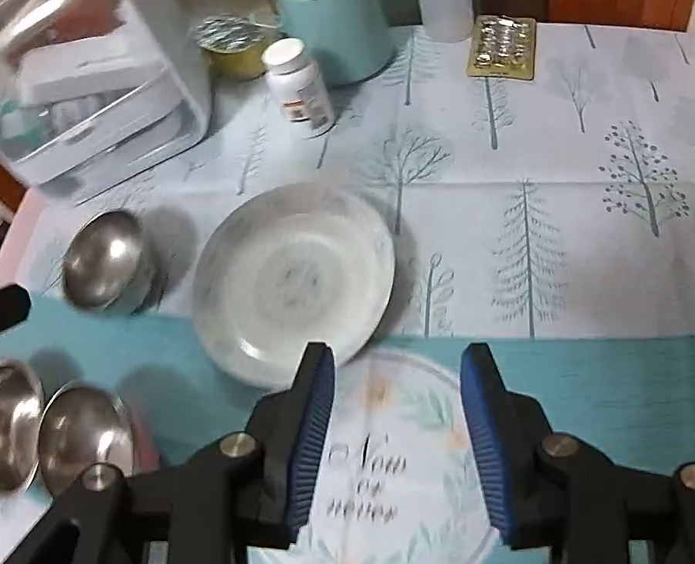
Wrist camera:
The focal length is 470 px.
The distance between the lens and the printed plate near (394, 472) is 32.1 centimetres.
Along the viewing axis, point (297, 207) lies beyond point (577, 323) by 9.2 centimetres.
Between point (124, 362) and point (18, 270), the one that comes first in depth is point (124, 362).
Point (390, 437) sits 33.3 centimetres from the camera.
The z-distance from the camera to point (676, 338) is 29.7 centimetres.
